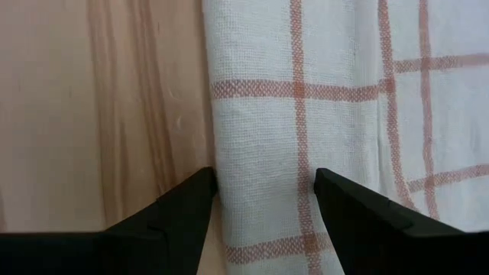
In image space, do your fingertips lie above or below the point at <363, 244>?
The fingertips appear above the point at <363, 244> in the shot.
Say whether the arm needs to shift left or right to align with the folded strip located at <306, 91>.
Pretty sure it's right.
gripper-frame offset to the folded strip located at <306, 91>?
Move the gripper 18 mm to the right, 37 mm up and 14 mm forward.
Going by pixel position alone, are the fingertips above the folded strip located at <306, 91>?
No.
